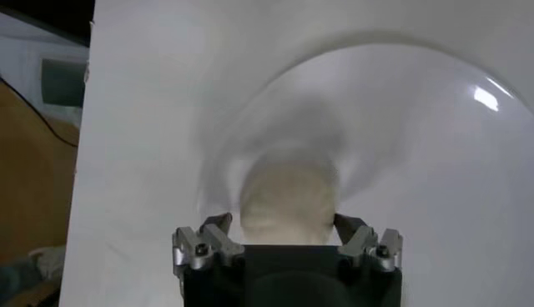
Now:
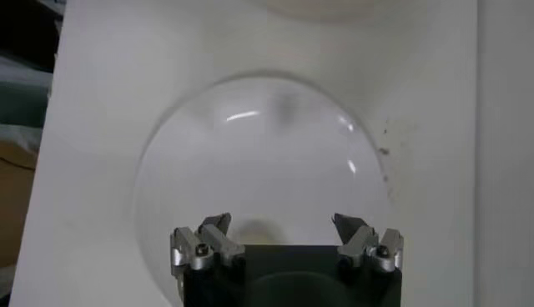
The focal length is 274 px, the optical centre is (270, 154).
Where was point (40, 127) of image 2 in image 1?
hidden
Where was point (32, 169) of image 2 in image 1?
hidden
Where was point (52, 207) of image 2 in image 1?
[97, 225]
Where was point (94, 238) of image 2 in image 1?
[148, 267]
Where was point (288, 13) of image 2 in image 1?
out of view
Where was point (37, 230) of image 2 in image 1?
[81, 253]
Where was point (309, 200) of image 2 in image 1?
[440, 229]
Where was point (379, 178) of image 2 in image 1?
out of view
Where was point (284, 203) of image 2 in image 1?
[401, 232]
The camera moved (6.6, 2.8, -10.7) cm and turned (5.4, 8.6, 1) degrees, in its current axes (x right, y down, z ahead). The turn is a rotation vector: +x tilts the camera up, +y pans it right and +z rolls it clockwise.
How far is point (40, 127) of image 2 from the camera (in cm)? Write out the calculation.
In image 1: hidden, so can't triangulate
Depth by eye ≈ 80.6 cm
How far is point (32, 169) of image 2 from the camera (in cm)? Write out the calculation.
In image 1: hidden, so can't triangulate
Depth by eye ≈ 91.4 cm
